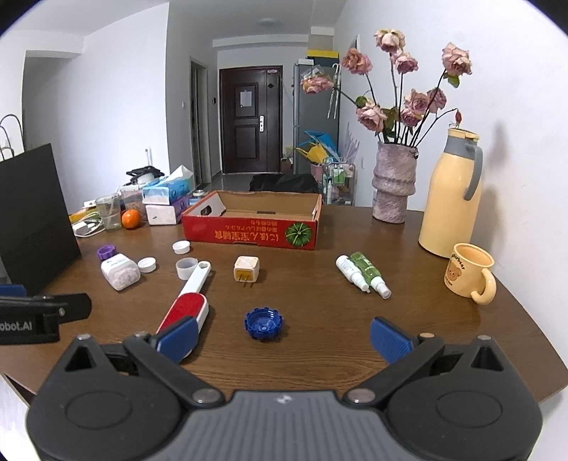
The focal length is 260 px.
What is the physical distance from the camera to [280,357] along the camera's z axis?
13.47 inches

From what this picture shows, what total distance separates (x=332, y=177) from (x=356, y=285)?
188.4cm

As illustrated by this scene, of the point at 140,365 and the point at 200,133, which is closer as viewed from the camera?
the point at 140,365

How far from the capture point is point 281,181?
1.86 m

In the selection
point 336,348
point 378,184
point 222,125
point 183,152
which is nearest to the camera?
point 336,348

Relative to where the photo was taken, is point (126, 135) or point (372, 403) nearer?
point (372, 403)

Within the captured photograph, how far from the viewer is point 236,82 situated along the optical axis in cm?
414.9

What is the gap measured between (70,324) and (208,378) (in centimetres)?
30.6

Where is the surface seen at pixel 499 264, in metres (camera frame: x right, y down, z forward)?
(0.586, 0.022, 0.548)

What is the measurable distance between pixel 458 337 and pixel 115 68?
378.5cm

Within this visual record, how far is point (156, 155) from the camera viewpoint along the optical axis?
2.70 metres

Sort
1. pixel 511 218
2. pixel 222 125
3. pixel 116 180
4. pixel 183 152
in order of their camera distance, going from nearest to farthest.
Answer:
pixel 511 218 → pixel 116 180 → pixel 183 152 → pixel 222 125

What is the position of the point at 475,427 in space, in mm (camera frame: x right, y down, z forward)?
(41, 37, 37)

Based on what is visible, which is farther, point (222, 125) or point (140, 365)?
point (222, 125)

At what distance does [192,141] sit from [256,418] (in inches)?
163.59

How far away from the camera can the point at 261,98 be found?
433.0cm

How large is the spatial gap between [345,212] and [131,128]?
2966 millimetres

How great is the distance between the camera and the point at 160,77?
2241mm

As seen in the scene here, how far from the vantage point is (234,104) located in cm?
437.2

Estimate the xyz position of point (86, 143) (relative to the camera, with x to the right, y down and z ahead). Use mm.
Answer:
(-2632, -1494, 2513)

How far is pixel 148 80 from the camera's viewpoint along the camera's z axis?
2239 millimetres

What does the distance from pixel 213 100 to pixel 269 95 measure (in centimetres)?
105.9

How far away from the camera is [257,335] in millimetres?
358
